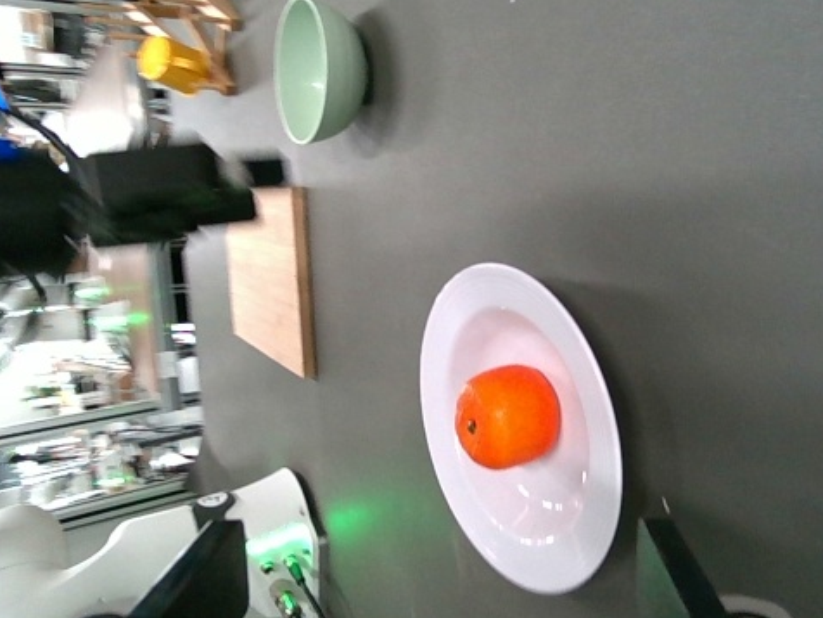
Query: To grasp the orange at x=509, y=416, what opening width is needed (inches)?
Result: 2.7 inches
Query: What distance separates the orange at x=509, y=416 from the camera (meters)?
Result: 0.420 meters
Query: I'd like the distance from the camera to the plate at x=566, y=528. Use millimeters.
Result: 424 millimeters
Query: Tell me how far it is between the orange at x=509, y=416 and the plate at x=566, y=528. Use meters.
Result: 0.081 meters
